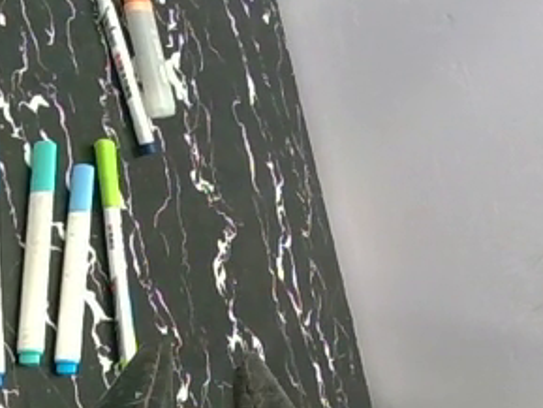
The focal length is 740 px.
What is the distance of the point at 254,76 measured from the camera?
681 millimetres

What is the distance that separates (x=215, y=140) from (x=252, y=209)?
2.83 inches

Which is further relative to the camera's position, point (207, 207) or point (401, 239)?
point (401, 239)

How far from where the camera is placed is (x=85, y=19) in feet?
1.535

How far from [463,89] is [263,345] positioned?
0.333 metres

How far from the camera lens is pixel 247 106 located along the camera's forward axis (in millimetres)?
656

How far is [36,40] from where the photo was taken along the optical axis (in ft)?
1.384

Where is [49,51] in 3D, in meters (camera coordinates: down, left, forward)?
(-0.089, 0.130, 0.430)

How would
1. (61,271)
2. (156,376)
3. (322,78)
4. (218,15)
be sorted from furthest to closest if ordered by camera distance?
(322,78) → (218,15) → (61,271) → (156,376)

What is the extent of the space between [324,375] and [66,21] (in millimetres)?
403

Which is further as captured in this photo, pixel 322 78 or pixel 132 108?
pixel 322 78

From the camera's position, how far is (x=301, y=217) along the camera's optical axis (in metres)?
0.714

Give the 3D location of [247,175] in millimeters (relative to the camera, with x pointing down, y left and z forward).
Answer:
(-23, 22, 629)

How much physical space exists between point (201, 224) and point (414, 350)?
13.79 inches

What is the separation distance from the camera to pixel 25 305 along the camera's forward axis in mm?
362

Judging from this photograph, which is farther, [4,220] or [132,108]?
[132,108]

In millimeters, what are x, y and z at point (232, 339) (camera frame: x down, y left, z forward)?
(102, 30, 550)

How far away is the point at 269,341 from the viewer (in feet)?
1.984

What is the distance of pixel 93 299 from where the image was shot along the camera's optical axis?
0.418m

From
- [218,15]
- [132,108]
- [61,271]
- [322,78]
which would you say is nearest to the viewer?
[61,271]

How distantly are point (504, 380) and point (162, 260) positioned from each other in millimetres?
440

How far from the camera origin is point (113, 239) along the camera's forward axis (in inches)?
17.19

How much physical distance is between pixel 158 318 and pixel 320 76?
40.6cm
